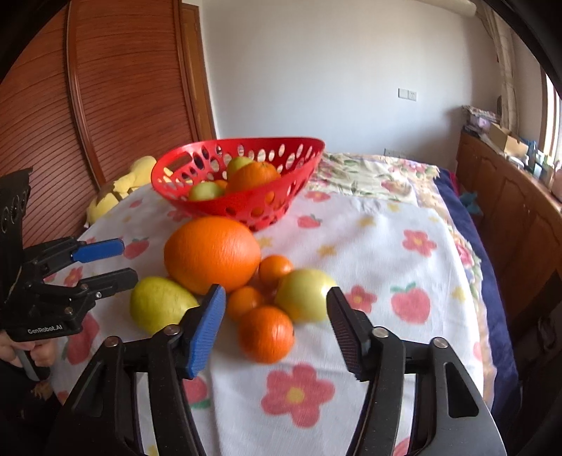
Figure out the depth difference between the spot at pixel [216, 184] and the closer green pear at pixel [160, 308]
Roughly 5.5 inches.
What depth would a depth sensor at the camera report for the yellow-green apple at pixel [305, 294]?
Roughly 6.4 inches.
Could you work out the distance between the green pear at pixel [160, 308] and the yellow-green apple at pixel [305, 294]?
Roughly 4.6 inches.
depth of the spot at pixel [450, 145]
Roughly 55.2 inches.
